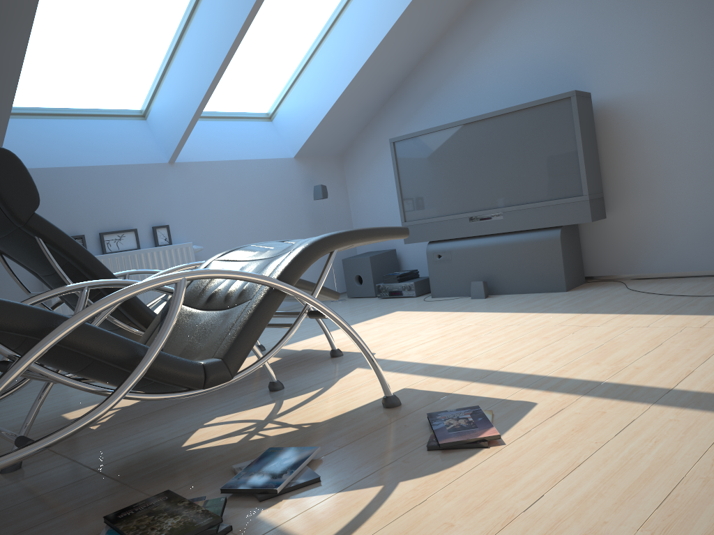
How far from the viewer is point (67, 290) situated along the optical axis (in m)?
2.34

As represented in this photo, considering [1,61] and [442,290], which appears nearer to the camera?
[1,61]

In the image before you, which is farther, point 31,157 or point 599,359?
point 31,157

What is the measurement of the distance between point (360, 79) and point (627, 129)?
2313mm

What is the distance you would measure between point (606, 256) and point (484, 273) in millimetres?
951

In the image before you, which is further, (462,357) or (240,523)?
(462,357)

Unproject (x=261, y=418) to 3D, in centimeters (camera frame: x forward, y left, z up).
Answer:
(255, 39, -62)

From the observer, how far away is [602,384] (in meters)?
2.32

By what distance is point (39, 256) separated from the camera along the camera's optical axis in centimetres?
270

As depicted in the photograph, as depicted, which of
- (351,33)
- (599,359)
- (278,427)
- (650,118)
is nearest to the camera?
(278,427)

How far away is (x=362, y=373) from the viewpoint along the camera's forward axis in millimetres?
3064

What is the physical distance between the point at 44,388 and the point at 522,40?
4356 mm

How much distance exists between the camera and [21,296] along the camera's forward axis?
444 cm

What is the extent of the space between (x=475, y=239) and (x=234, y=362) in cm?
343

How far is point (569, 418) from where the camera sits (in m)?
2.02

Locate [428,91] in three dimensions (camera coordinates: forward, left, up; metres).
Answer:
(5.80, -0.67, 1.65)

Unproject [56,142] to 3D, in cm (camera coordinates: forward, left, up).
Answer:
(480, 233, 97)

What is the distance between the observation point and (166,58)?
502 centimetres

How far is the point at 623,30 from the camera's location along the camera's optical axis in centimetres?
450

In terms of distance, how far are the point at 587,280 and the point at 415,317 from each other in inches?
60.1

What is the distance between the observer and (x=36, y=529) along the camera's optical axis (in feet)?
5.85

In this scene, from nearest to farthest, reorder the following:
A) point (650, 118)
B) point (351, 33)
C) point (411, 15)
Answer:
point (650, 118)
point (411, 15)
point (351, 33)

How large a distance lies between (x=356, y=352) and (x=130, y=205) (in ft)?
8.42
